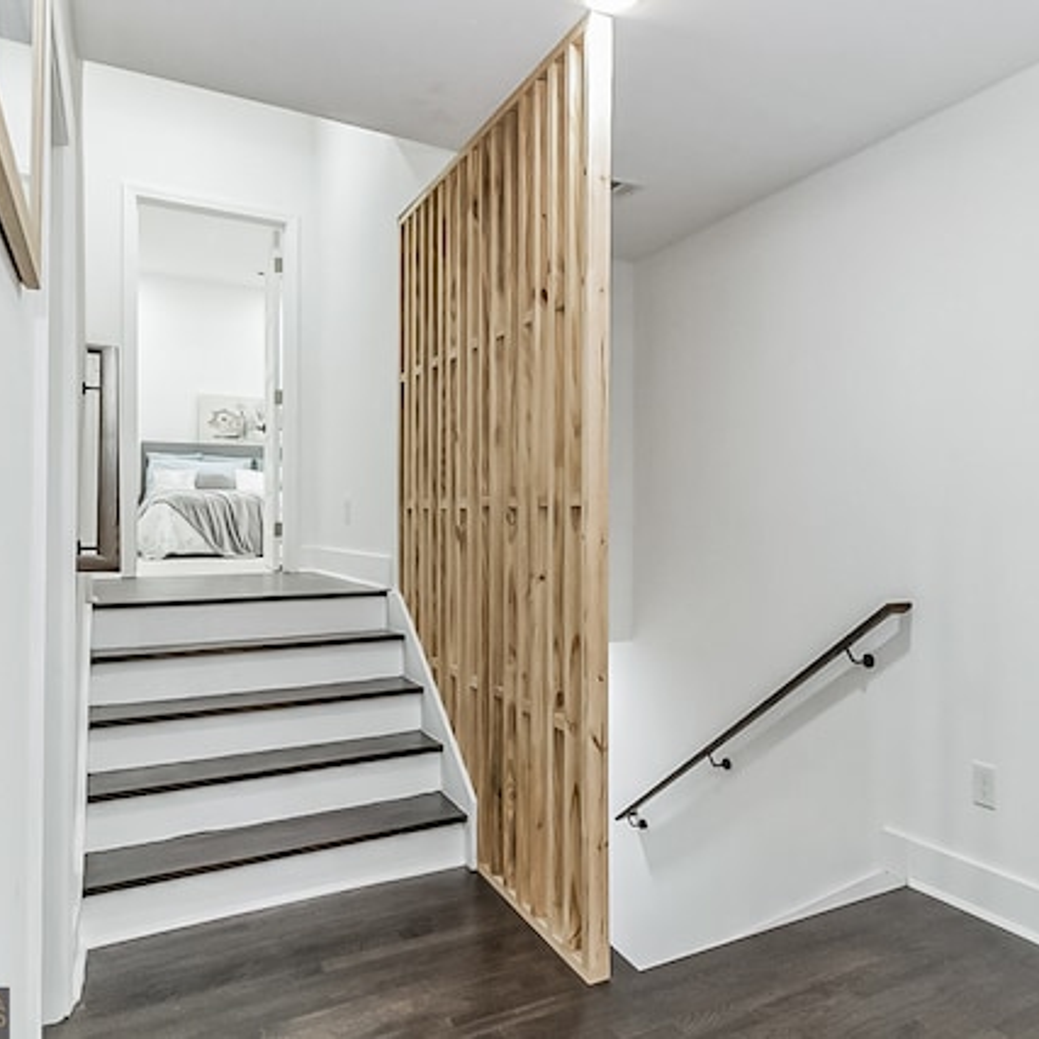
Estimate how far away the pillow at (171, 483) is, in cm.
724.8
